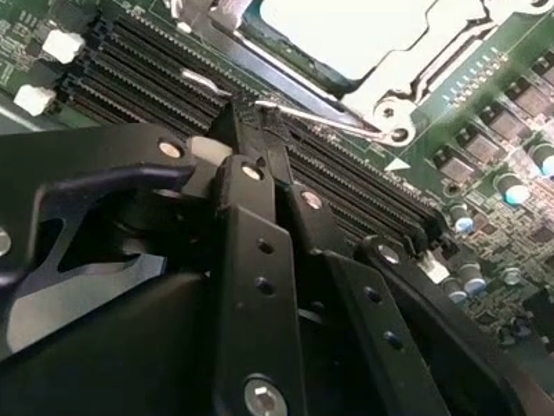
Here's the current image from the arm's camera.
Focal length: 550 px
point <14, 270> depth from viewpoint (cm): 6.6
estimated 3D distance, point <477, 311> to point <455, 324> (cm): 14.4
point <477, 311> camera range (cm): 24.4
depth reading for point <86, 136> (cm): 9.6
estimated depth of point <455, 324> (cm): 11.0
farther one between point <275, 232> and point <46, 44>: point <46, 44>
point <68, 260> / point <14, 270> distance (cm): 3.2
